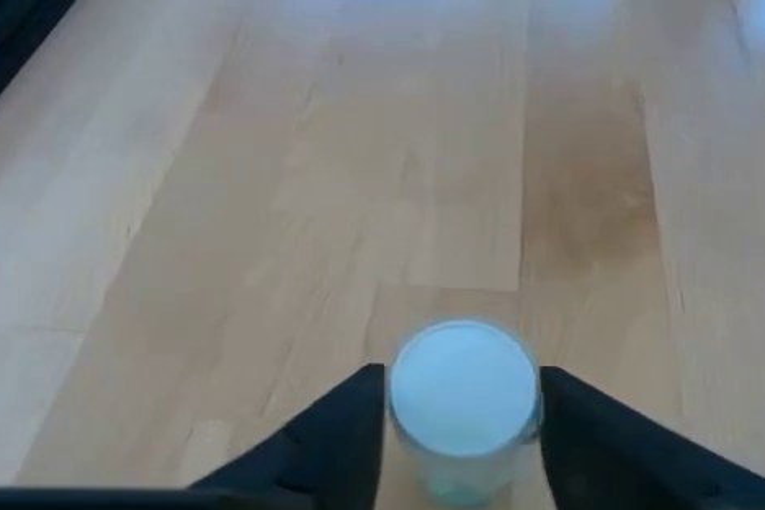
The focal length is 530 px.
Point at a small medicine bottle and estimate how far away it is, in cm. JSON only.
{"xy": [460, 393], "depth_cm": 9.6}
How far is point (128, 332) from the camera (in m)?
0.18
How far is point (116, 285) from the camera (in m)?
0.19
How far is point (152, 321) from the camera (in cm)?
17.8
